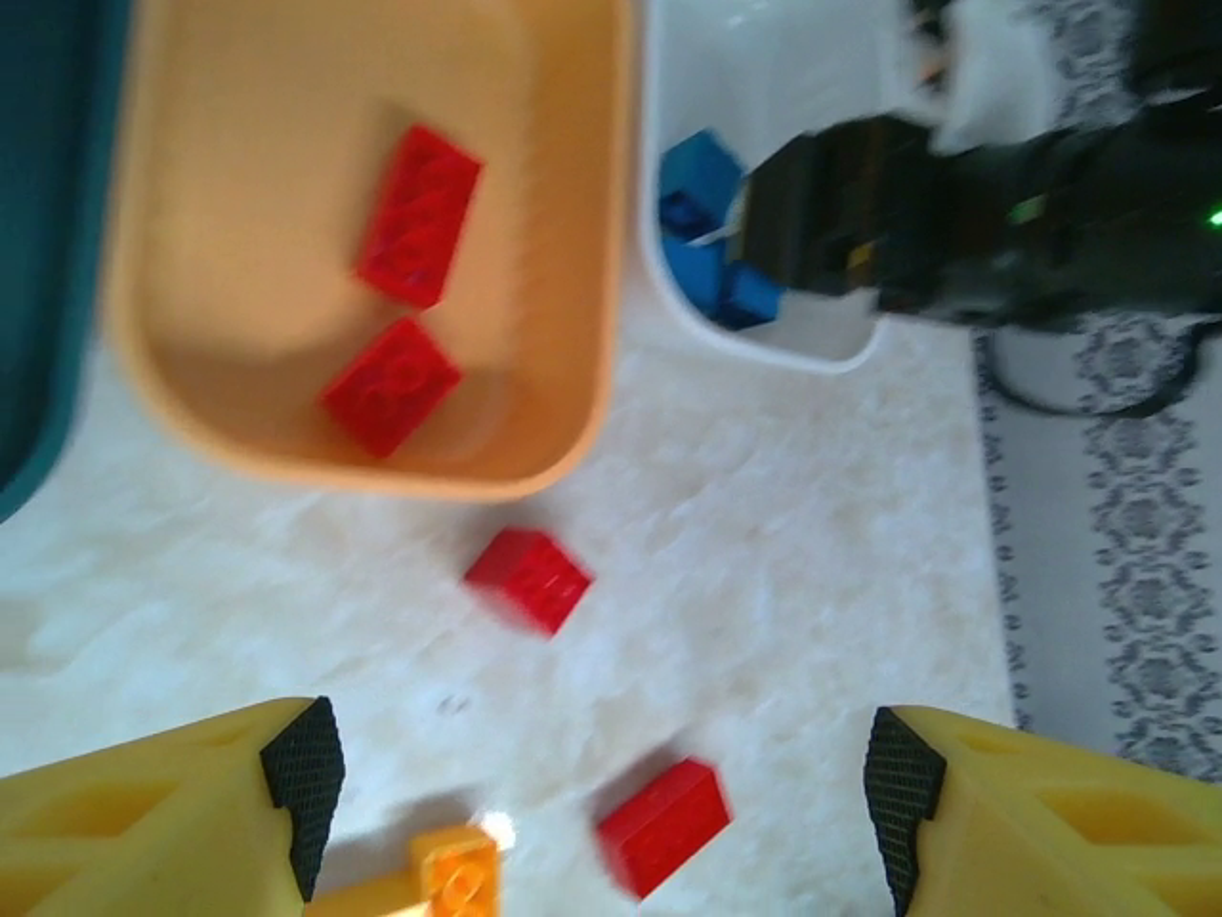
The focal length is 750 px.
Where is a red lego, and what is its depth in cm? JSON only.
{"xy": [417, 220], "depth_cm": 29.1}
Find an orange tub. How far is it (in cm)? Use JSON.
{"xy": [270, 106], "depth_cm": 27.9}
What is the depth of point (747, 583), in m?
0.41
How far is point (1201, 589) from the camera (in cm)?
52.4
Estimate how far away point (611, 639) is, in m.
0.36
